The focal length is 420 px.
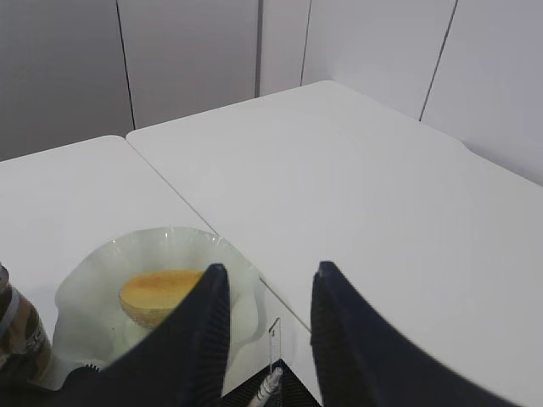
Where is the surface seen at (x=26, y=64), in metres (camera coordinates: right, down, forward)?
(-0.616, -0.306, 1.048)

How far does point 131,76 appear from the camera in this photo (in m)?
1.230

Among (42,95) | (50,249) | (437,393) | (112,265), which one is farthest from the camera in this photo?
(42,95)

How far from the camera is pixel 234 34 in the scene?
128.8cm

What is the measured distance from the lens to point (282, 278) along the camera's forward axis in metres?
0.565

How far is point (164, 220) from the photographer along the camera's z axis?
0.639 metres

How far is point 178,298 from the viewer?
0.450 metres

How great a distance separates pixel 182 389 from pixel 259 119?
2.922 feet

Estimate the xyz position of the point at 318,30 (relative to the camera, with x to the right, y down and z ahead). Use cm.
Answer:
(12.3, -42.3, 113.1)

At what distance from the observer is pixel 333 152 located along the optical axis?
84.7 cm

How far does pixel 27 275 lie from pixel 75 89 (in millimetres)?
763

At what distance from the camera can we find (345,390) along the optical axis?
0.260 ft

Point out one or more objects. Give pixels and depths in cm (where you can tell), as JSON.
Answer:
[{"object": "clear ruler", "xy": [275, 339]}, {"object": "pale green plate", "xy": [93, 280], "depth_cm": 48.7}, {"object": "pen", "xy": [267, 386], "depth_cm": 31.5}]

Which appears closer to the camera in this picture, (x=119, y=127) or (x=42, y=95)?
(x=42, y=95)

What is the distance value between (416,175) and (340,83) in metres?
0.433

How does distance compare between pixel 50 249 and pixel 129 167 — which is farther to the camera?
pixel 129 167

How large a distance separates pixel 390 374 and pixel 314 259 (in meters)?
0.539

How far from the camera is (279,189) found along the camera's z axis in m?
0.728
